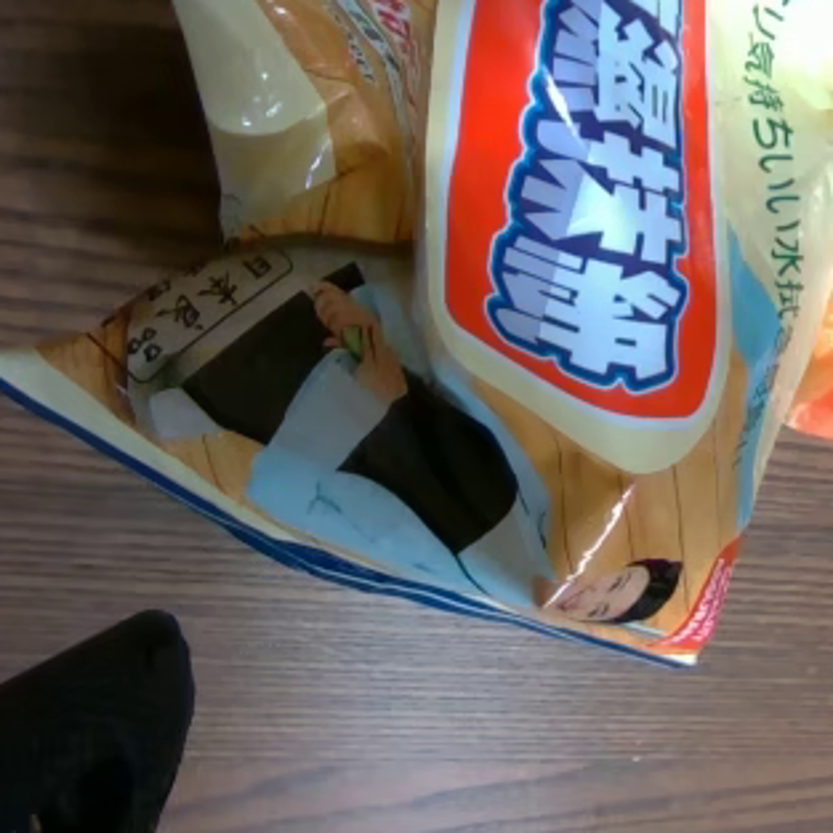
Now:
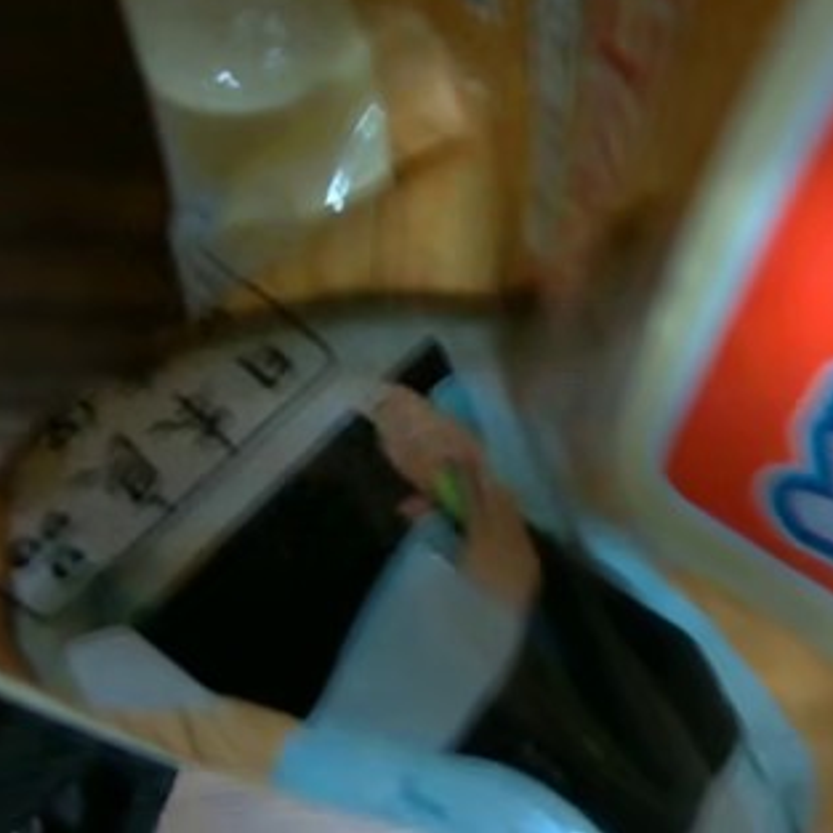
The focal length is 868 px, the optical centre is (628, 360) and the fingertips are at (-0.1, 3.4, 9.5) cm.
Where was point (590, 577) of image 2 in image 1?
[442, 402]
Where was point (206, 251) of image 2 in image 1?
[236, 218]
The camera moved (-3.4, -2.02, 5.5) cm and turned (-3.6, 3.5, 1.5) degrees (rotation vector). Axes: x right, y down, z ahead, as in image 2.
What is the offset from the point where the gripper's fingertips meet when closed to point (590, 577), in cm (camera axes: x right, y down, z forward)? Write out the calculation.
Same point in image 1: (442, 402)
Lens distortion: small
Corrected for the turn = (442, 402) rotated by (3.6, -3.5, -1.5) degrees = (386, 353)
Disparity in y = 353 - 577 = -224 px
Pixels from centre = 353 - 360 = -7 px
Depth = (focal length * move down - pixels from centre * move ahead) / disparity = (868 * (-2.02) - (-7) * 5.5) / (-224) = (-1753.36 - (-38.5)) / (-224) = -1714.86 / (-224) = 7.7 cm
Right of the camera = (x - centre x) * depth / focal length = (590 - 628) * 7.7 / 868 = -0.3 cm
Down from the camera = (y - centre y) * depth / focal length = (577 - 360) * 7.7 / 868 = 1.9 cm
Offset = (right, down, depth) - fingertips = (-0.3, 1.9, 7.7) - (-0.1, 3.4, 9.5) = (-0.2, -1.5, -1.8) cm
Is that point where the fingertips would close? no
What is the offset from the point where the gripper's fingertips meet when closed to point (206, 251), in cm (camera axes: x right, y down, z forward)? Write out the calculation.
Same point in image 1: (236, 218)
Lens distortion: small
Corrected for the turn = (236, 218) rotated by (3.6, -3.5, -1.5) degrees = (160, 168)
Disparity in y = 168 - 251 = -83 px
Pixels from centre = 168 - 360 = -192 px
Depth = (focal length * move down - pixels from centre * move ahead) / disparity = (868 * (-2.02) - (-192) * 5.5) / (-83) = (-1753.36 - (-1056)) / (-83) = -697.36 / (-83) = 8.4 cm
Right of the camera = (x - centre x) * depth / focal length = (206 - 628) * 8.4 / 868 = -4.1 cm
Down from the camera = (y - centre y) * depth / focal length = (251 - 360) * 8.4 / 868 = -1.1 cm
Offset = (right, down, depth) - fingertips = (-4.1, -1.1, 8.4) - (-0.1, 3.4, 9.5) = (-4.0, -4.5, -1.1) cm
Is that point where the fingertips would close? no
